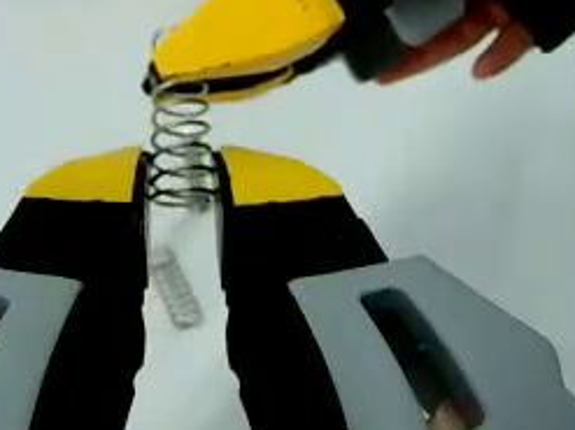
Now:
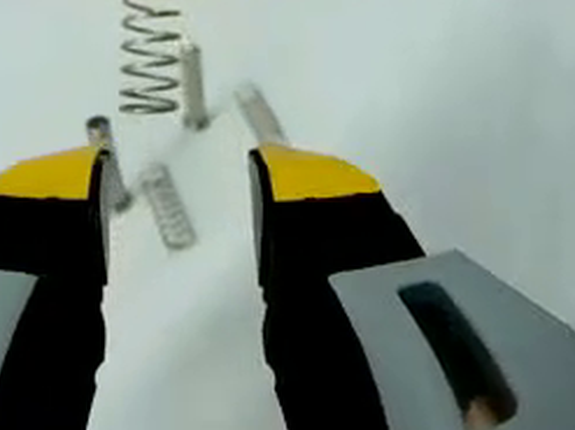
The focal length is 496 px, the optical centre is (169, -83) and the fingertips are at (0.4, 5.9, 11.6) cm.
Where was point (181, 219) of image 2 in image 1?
[189, 299]
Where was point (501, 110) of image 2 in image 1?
[501, 172]
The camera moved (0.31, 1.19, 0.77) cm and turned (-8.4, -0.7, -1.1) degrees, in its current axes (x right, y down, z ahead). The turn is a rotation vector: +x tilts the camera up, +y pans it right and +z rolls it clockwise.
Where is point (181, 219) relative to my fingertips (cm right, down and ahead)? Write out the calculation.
Same point in image 1: (189, 299)
Lens distortion: too large to triangulate
Depth by eye ≈ 21.0 cm
Right of the camera ≈ 0.6 cm
Down from the camera ≈ 14.8 cm
From the fingertips = (right, down, depth) - fingertips = (0.6, 14.8, 21.0) - (0.4, 5.9, 11.6) = (0.2, 8.9, 9.4) cm
Would closing now pinch that exact spot? no
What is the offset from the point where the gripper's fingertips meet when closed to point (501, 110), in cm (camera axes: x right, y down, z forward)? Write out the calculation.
Same point in image 1: (501, 172)
Lens distortion: too large to triangulate
Depth by eye ≈ 24.6 cm
Right of the camera ≈ 21.2 cm
Down from the camera ≈ 12.4 cm
From the fingertips = (right, down, depth) - fingertips = (21.2, 12.4, 24.6) - (0.4, 5.9, 11.6) = (20.8, 6.5, 13.0) cm
Would closing now pinch that exact spot? no
